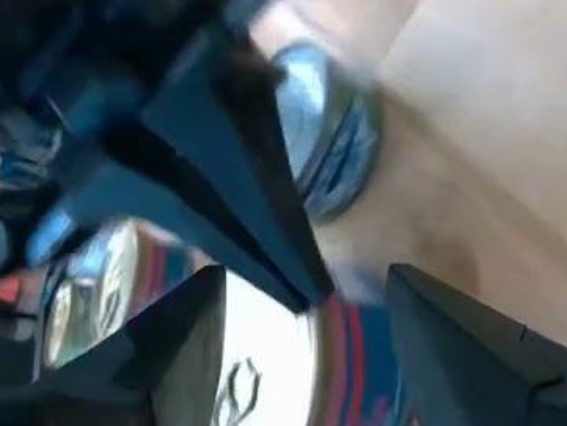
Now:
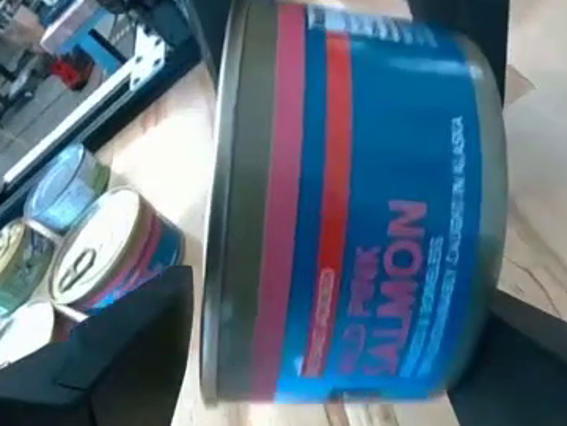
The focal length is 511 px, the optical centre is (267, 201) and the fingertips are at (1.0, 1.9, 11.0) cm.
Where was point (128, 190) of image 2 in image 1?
[127, 227]
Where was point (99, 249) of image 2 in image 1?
[121, 285]
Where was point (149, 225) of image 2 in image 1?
[153, 250]
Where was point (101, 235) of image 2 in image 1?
[119, 273]
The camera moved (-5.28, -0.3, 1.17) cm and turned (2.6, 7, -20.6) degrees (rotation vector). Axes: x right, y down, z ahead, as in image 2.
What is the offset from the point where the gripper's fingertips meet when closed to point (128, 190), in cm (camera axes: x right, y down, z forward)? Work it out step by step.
Match in image 1: (127, 227)
Lens distortion: small
Corrected for the turn = (127, 227) rotated by (-2.6, -7, 20.6) degrees = (54, 187)
Shift in x = 54 - 128 = -74 px
Pixels from centre = 54 - 267 = -213 px
Depth = (focal length · move right - pixels from centre · move ahead) / shift = (511 · (-5.28) - (-213) · 1.17) / (-74) = (-2698.08 - (-249.21)) / (-74) = -2448.87 / (-74) = 33.1 cm
Right of the camera = (x - centre x) · depth / focal length = (128 - 267) · 33.1 / 511 = -9.0 cm
Down from the camera = (y - centre y) · depth / focal length = (190 - 201) · 33.1 / 511 = -0.7 cm
Offset = (right, down, depth) - fingertips = (-9.0, -0.7, 33.1) - (1.0, 1.9, 11.0) = (-10.0, -2.6, 22.1) cm
Would the fingertips close on that exact spot? no
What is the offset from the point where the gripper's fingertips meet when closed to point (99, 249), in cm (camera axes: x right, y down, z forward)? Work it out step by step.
Match in image 1: (121, 285)
Lens distortion: small
Corrected for the turn = (121, 285) rotated by (-2.6, -7, 20.6) degrees = (25, 242)
Shift in x = 25 - 99 = -74 px
Pixels from centre = 25 - 267 = -242 px
Depth = (focal length · move right - pixels from centre · move ahead) / shift = (511 · (-5.28) - (-242) · 1.17) / (-74) = (-2698.08 - (-283.14)) / (-74) = -2414.94 / (-74) = 32.6 cm
Right of the camera = (x - centre x) · depth / focal length = (99 - 267) · 32.6 / 511 = -10.7 cm
Down from the camera = (y - centre y) · depth / focal length = (249 - 201) · 32.6 / 511 = 3.1 cm
Offset = (right, down, depth) - fingertips = (-10.7, 3.1, 32.6) - (1.0, 1.9, 11.0) = (-11.7, 1.2, 21.6) cm
Would the fingertips close on that exact spot? no
